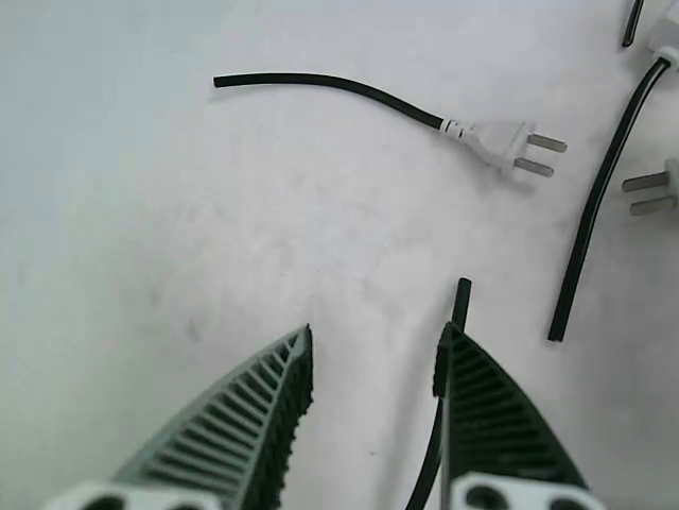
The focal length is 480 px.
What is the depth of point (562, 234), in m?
0.195
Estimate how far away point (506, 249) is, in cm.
19.8
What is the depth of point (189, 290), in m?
0.225
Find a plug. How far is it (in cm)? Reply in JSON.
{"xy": [501, 142], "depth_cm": 20.5}
